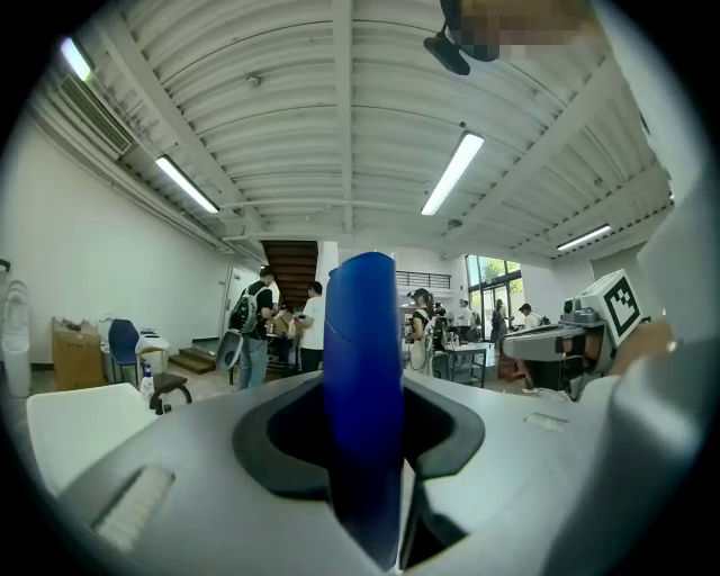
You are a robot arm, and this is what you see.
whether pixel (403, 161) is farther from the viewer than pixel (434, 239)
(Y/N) N
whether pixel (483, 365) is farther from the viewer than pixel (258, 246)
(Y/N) N
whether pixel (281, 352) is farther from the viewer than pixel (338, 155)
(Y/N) Y
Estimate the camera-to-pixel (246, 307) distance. Approx. 5.5 feet
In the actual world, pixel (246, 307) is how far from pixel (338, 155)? Approx. 6.4 feet
